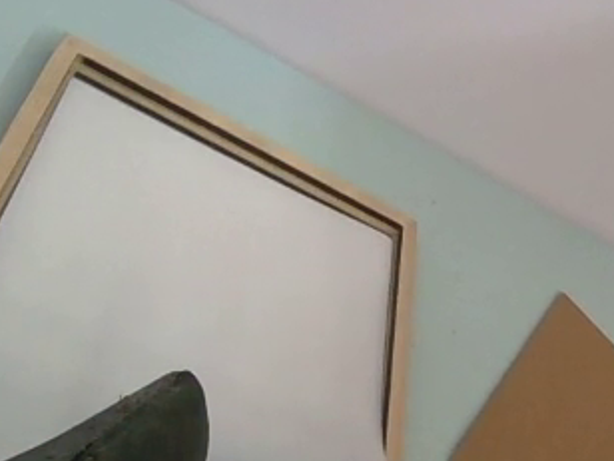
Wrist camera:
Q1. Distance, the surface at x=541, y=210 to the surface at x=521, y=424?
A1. Approximately 31.3 cm.

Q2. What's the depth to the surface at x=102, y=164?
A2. Approximately 68.5 cm.

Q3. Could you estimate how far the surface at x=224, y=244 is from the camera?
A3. Approximately 69.7 cm.

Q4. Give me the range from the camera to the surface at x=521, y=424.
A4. Approximately 74.3 cm.

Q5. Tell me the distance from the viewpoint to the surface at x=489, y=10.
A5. Approximately 81.6 cm.

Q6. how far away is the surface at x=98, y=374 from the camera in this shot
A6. Approximately 57.8 cm.

